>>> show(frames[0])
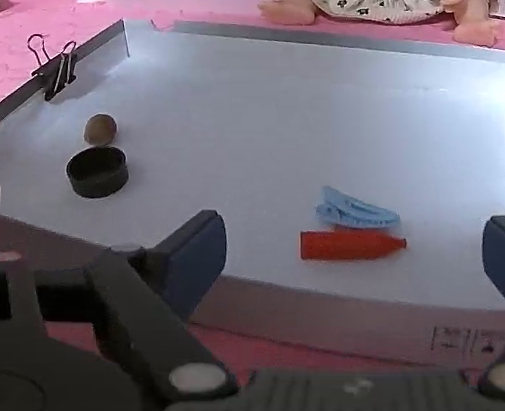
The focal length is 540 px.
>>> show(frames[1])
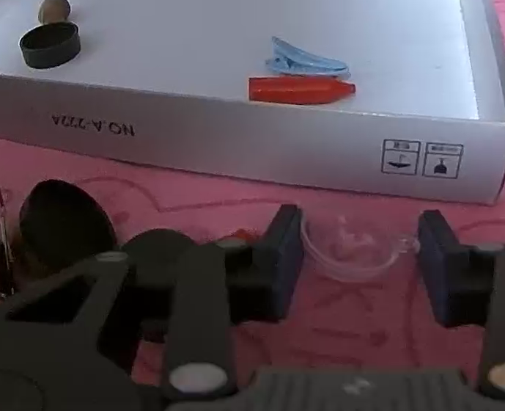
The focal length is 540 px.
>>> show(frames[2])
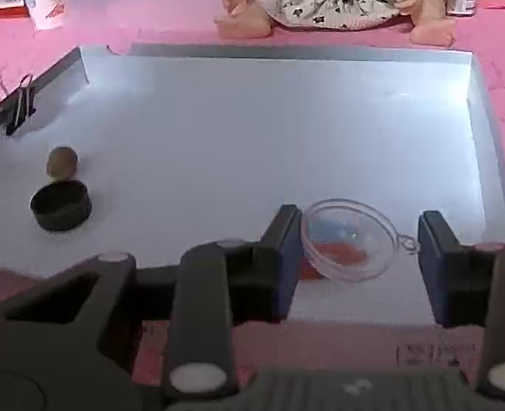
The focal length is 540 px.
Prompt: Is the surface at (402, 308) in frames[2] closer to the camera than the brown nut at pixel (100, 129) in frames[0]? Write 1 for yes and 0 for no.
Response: 1

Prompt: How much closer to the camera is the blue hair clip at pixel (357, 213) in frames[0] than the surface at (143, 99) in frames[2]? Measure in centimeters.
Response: 13.8cm

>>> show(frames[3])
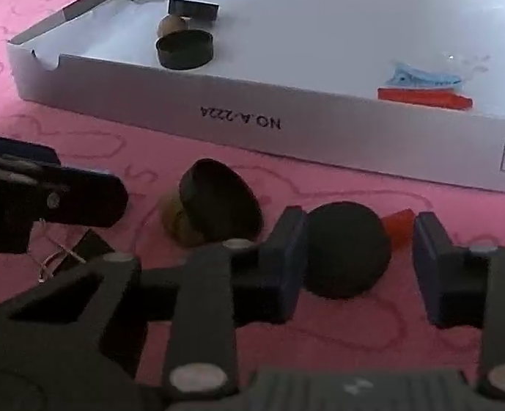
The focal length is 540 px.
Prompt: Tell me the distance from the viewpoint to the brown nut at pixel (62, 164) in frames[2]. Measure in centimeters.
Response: about 31.4cm

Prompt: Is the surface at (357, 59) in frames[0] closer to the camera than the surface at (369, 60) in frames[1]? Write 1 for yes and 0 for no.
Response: 0

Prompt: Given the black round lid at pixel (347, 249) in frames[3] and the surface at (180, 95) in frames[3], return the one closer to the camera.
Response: the black round lid at pixel (347, 249) in frames[3]

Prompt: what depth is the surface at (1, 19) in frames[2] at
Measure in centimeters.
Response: about 64.3cm

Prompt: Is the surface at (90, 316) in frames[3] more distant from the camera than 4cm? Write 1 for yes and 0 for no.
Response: 1

